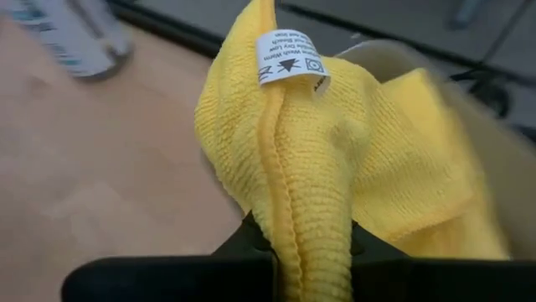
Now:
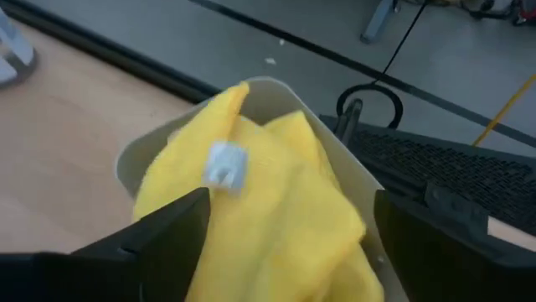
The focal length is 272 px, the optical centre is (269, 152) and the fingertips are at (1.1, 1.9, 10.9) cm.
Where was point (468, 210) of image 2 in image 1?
out of view
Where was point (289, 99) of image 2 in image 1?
[401, 62]
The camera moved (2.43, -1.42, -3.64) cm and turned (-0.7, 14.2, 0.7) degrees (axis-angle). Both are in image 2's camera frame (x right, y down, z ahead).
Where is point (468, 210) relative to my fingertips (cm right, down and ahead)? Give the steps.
Match in image 1: out of view, so can't triangulate
Estimated depth: about 24.9 cm
Right of the camera: about 18.5 cm
Down from the camera: about 5.4 cm
From the fingertips = (right, down, depth) - fingertips = (18.5, 5.4, 24.9) - (1.1, 1.9, 10.9) = (17.4, 3.5, 14.0) cm
Between the fingers? no
